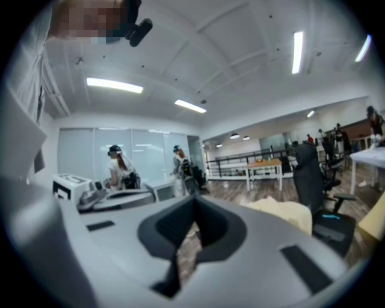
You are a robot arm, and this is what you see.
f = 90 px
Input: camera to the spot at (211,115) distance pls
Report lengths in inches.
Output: The spot at (211,115) lies at roughly 183.0 in from the camera.
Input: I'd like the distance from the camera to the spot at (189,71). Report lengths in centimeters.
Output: Seen from the camera, the spot at (189,71) lies at a depth of 237.3 cm.
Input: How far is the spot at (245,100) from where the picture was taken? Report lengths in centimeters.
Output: From the lens, the spot at (245,100) is about 335.0 cm away.
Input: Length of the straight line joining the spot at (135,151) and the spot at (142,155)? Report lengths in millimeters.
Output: The 3D distance between the spot at (135,151) and the spot at (142,155) comes to 240 mm.
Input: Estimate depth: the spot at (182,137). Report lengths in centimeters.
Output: The estimated depth of the spot at (182,137) from the camera is 411.7 cm.
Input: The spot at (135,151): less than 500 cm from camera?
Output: yep
